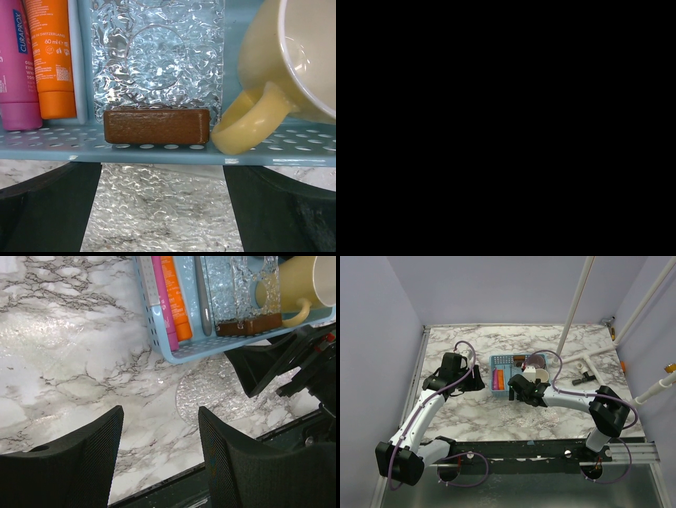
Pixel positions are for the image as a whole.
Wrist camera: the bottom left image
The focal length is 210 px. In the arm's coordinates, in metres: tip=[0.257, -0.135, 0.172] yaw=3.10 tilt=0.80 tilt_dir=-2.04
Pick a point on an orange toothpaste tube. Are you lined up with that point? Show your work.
Orange toothpaste tube: pixel (175, 301)
Spot straight below the gripper: (121, 381)
Offset right in the image ≈ 0.065 m
Offset up in the image ≈ 0.105 m
Image right, in the arm's axes = (cos(yaw), sin(yaw)) = (cos(3.10), sin(3.10)) = (-0.999, 0.042)
Image up, in the arm's axes = (-sin(yaw), cos(yaw)) = (-0.042, -0.999)
Move = offset right × image right + offset up × image up = 0.065 × (-0.999, 0.042) + 0.105 × (-0.042, -0.999) = (-0.069, -0.102) m
New position = tip + move = (0.257, -0.135) + (-0.069, -0.102) = (0.188, -0.237) m
Distance to move = √((-0.069)² + (-0.102)²) = 0.123 m
Lined up (within 0.02 m)? 0.123 ≥ 0.02, so no
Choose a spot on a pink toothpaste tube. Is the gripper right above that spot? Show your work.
Pink toothpaste tube: pixel (162, 293)
Spot straight below the gripper: (121, 381)
Offset right in the image ≈ 0.043 m
Offset up in the image ≈ 0.111 m
Image right, in the arm's axes = (cos(yaw), sin(yaw)) = (cos(3.10), sin(3.10)) = (-0.999, 0.042)
Image up, in the arm's axes = (-sin(yaw), cos(yaw)) = (-0.042, -0.999)
Move = offset right × image right + offset up × image up = 0.043 × (-0.999, 0.042) + 0.111 × (-0.042, -0.999) = (-0.048, -0.109) m
New position = tip + move = (0.257, -0.135) + (-0.048, -0.109) = (0.209, -0.244) m
Distance to move = √((-0.048)² + (-0.109)²) = 0.119 m
Lined up (within 0.02 m)? 0.119 ≥ 0.02, so no
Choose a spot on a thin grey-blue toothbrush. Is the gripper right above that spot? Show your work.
Thin grey-blue toothbrush: pixel (202, 295)
Spot straight below the gripper: (121, 381)
Offset right in the image ≈ 0.110 m
Offset up in the image ≈ 0.119 m
Image right, in the arm's axes = (cos(yaw), sin(yaw)) = (cos(3.10), sin(3.10)) = (-0.999, 0.042)
Image up, in the arm's axes = (-sin(yaw), cos(yaw)) = (-0.042, -0.999)
Move = offset right × image right + offset up × image up = 0.110 × (-0.999, 0.042) + 0.119 × (-0.042, -0.999) = (-0.115, -0.114) m
New position = tip + move = (0.257, -0.135) + (-0.115, -0.114) = (0.142, -0.249) m
Distance to move = √((-0.115)² + (-0.114)²) = 0.162 m
Lined up (within 0.02 m)? 0.162 ≥ 0.02, so no
